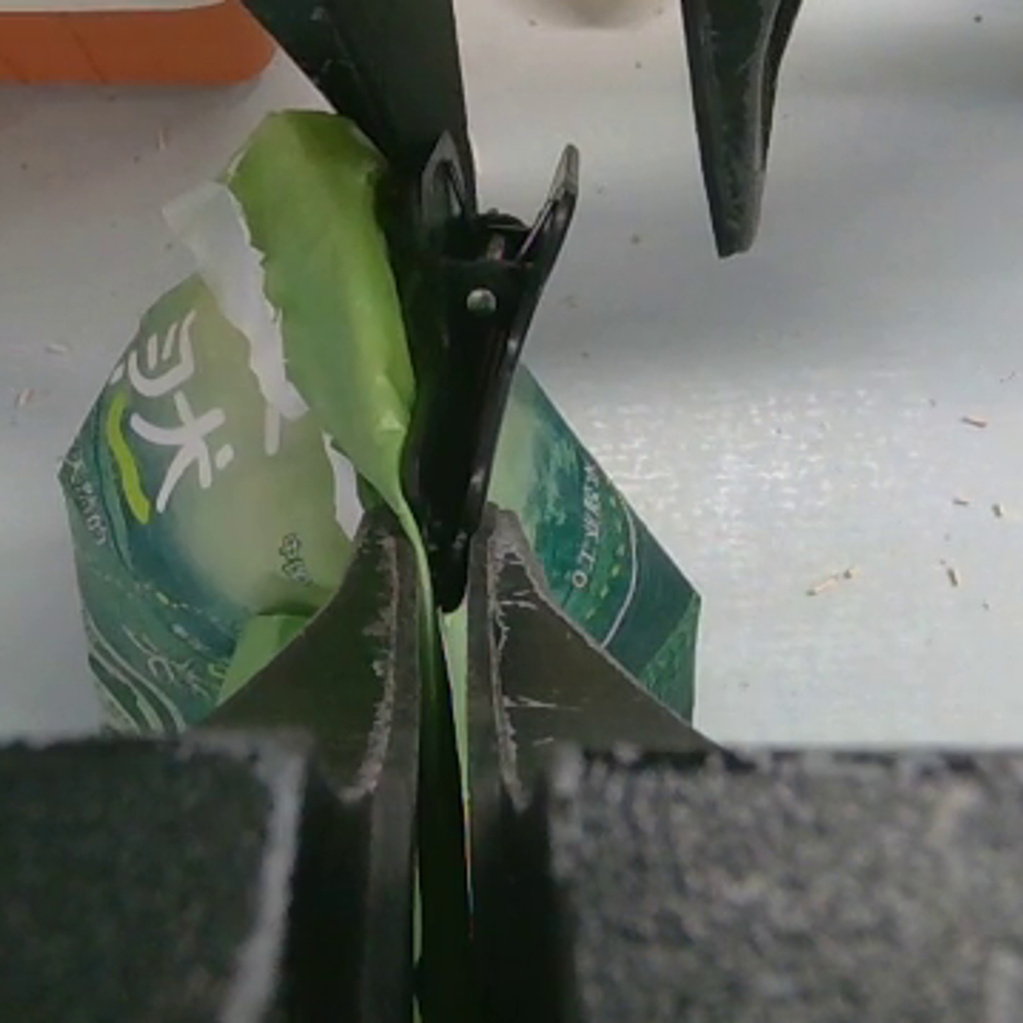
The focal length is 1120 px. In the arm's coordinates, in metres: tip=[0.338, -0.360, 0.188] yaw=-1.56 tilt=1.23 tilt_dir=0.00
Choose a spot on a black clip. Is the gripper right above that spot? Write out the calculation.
Black clip: pixel (483, 272)
Where the gripper would land: (449, 508)
Error right in the image ≈ 0.005 m
Error up in the image ≈ 0.037 m
Image right, in the arm's axes = (cos(yaw), sin(yaw)) = (cos(-1.56), sin(-1.56)) = (0.011, -1.000)
Image up, in the arm's axes = (-sin(yaw), cos(yaw)) = (1.000, 0.011)
Move = error right · image right + error up · image up = 0.005 · (0.011, -1.000) + 0.037 · (1.000, 0.011) = (0.037, -0.005) m
Goal = tip + move = (0.338, -0.360) + (0.037, -0.005) = (0.375, -0.365) m
Length of the move = √(0.037² + (-0.005)²) = 0.037 m
Lined up (within 0.02 m)? 0.037 ≥ 0.02, so no
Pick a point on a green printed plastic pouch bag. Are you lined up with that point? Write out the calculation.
Green printed plastic pouch bag: pixel (240, 437)
Where the gripper would land: (449, 508)
Error right in the image ≈ -0.036 m
Error up in the image ≈ 0.021 m
Image right, in the arm's axes = (cos(yaw), sin(yaw)) = (cos(-1.56), sin(-1.56)) = (0.011, -1.000)
Image up, in the arm's axes = (-sin(yaw), cos(yaw)) = (1.000, 0.011)
Move = error right · image right + error up · image up = -0.036 · (0.011, -1.000) + 0.021 · (1.000, 0.011) = (0.021, 0.036) m
Goal = tip + move = (0.338, -0.360) + (0.021, 0.036) = (0.359, -0.324) m
Length of the move = √(0.021² + 0.036²) = 0.042 m
Lined up (within 0.02 m)? 0.042 ≥ 0.02, so no
